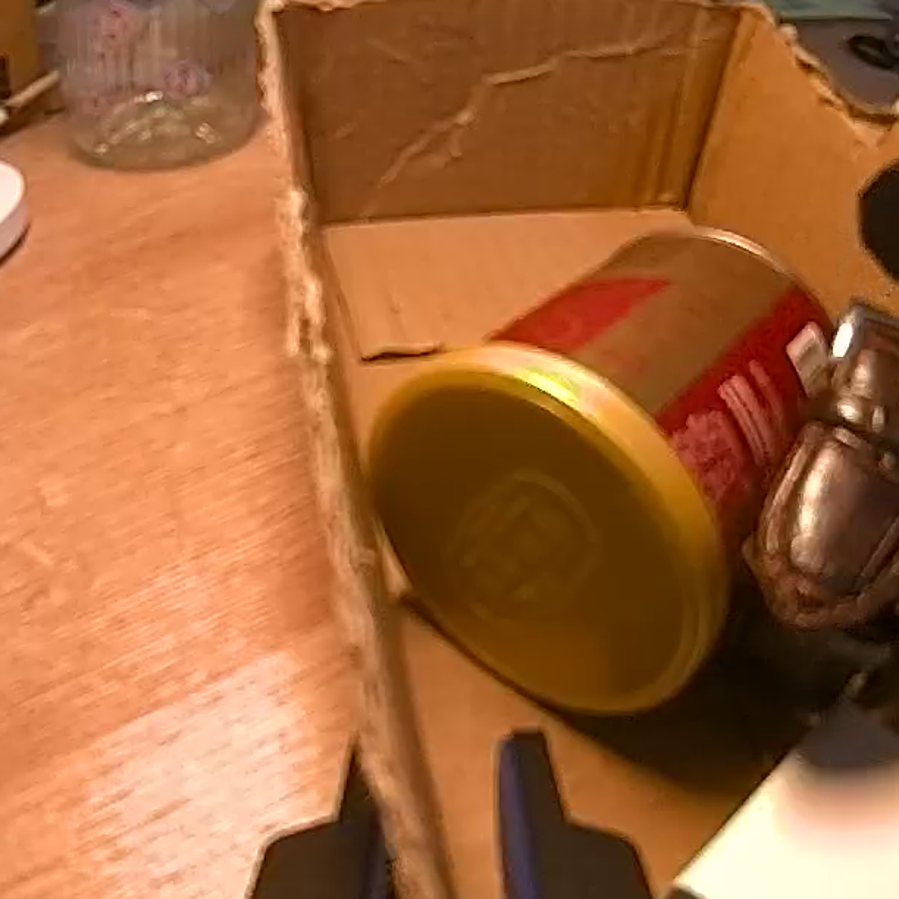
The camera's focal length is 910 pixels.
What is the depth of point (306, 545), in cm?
16.1
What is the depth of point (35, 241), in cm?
21.5
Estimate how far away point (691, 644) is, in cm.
11.2
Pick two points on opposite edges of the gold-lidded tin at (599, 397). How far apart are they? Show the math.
Real size: about 7.6 cm
Endpoints: (490, 667), (669, 229)
Apparent size = sqrt((669 - 490)^2 + (667 - 229)^2) = 473 px
